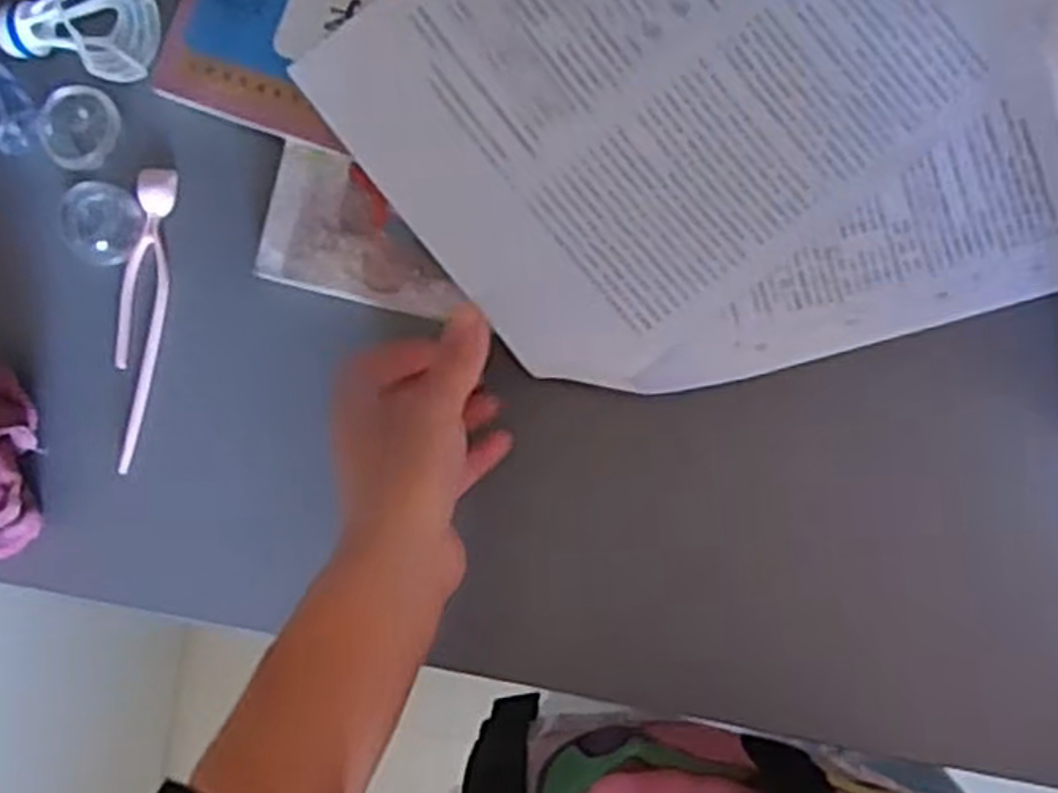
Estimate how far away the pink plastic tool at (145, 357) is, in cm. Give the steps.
Edge pixels: (160, 166), (121, 477)
Actual span across the line of sight: about 16.2 cm
Span in the image = sqrt((160 - 121)^2 + (477 - 166)^2) = 313 px
Focal length: about 1040 px
Distance from the camera = focal length * actual span / span in the image = 1040 * 16.2 / 313 = 53.8 cm
